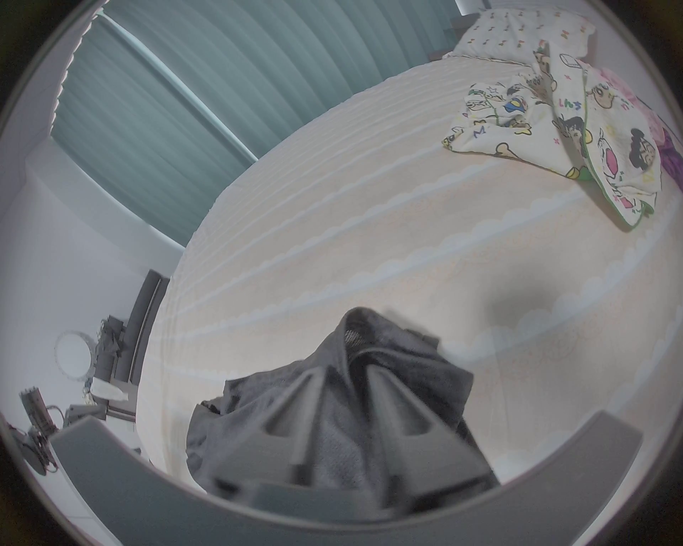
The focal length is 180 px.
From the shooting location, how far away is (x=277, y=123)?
1034 millimetres

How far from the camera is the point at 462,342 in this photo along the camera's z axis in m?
0.10

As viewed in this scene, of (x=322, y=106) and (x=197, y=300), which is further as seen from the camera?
(x=322, y=106)

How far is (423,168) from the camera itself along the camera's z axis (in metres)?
0.19

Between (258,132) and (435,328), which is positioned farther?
(258,132)

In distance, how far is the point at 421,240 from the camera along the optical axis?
0.15 meters

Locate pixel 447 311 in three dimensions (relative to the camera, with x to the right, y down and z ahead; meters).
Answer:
(0.072, 0.025, 0.113)

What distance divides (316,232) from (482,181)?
0.20 meters

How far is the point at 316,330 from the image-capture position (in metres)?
0.16

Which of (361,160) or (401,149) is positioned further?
(361,160)

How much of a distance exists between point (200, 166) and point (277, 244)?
163.8 cm

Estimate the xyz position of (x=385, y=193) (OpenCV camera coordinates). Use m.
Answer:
(0.052, -0.093, 0.201)

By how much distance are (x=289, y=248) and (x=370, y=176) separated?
0.15m

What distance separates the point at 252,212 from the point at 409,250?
420mm

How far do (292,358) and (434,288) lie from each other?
0.442ft

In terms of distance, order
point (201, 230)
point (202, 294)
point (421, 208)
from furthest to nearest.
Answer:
point (201, 230), point (202, 294), point (421, 208)

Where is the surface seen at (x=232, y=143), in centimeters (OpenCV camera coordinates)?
(-82.2, -98.0, 108.6)

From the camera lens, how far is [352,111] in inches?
19.81

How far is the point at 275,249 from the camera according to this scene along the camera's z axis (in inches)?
10.57

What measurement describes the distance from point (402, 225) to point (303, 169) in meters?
0.33

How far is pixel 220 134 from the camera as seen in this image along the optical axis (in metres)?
1.00

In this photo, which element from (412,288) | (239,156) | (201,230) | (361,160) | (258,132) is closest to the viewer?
(412,288)

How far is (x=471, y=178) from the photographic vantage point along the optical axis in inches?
5.84
